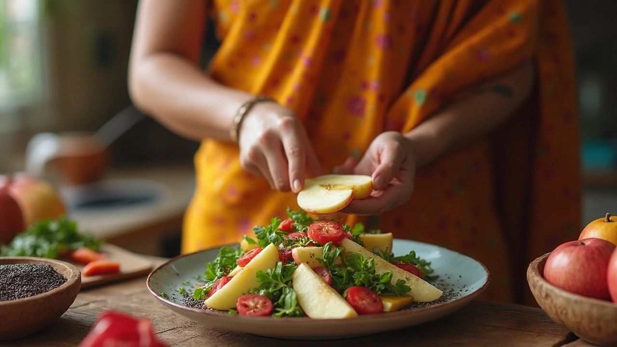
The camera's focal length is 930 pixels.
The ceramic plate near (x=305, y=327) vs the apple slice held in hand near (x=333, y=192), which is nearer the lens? The ceramic plate
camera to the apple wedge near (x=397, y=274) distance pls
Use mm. Roughly 777 millimeters
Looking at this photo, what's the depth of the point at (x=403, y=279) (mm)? Roughly 770 millimeters
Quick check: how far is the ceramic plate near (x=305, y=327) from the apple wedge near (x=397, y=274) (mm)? Roughly 117 millimeters
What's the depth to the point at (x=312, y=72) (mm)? Roughly 1065 millimeters
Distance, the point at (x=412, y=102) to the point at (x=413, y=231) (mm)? Roughly 153 millimeters
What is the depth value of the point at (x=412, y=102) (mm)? Roughly 1033 millimeters
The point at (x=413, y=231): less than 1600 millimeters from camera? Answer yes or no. Yes
